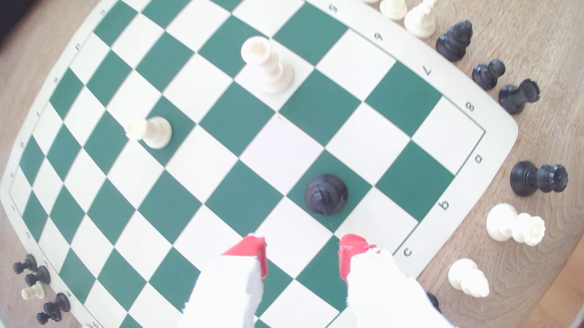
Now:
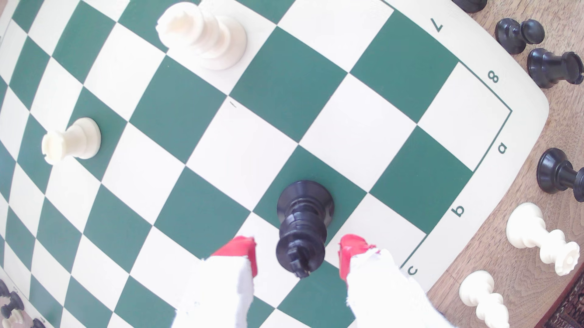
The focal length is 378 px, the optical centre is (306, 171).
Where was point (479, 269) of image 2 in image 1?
[465, 257]
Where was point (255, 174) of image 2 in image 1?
[291, 168]
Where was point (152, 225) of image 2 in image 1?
[203, 203]
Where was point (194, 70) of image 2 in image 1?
[253, 92]
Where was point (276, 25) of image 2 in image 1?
[315, 67]
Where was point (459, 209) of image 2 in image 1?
[444, 203]
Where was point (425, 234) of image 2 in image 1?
[417, 222]
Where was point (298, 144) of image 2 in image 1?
[324, 148]
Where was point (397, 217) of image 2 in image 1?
[395, 208]
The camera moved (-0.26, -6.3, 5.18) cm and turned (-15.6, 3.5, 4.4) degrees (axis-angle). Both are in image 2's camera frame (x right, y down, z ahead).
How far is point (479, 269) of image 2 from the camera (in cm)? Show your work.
Match in image 1: (465, 257)
Lens distortion: too large to triangulate
Estimated depth ≈ 17.3 cm
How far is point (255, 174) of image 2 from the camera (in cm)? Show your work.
Match in image 1: (291, 168)
Lens distortion: small
Corrected for the turn = (291, 168) rotated by (15.6, -3.5, -4.4) degrees = (262, 64)
Parallax in y = 64 - 174 = -110 px
Pixels from centre = 64 - 171 = -107 px
Depth = (focal length · move down - pixels from centre · move ahead) / parallax = (378 · (-6.3) - (-107) · 5.18) / (-110) = (-2381.4 - (-554.26)) / (-110) = -1827.14 / (-110) = 16.6 cm
